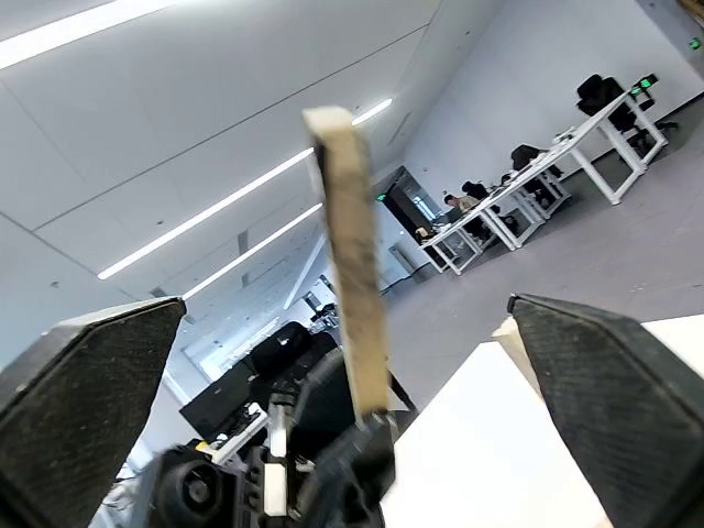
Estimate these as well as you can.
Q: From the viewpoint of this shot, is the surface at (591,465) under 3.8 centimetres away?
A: Nope
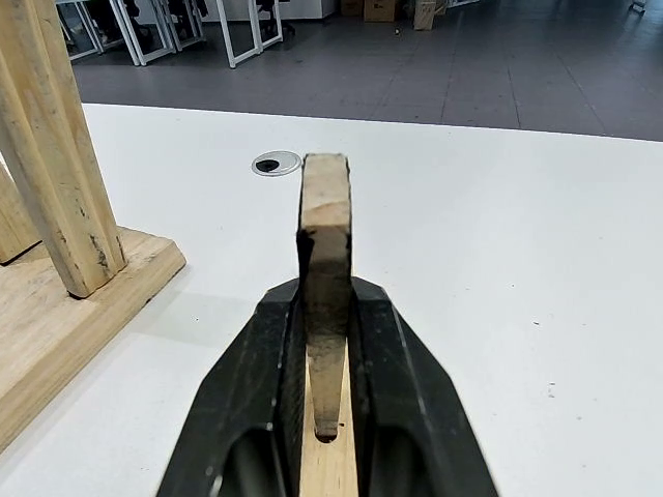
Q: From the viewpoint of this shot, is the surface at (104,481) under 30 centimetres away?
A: Yep
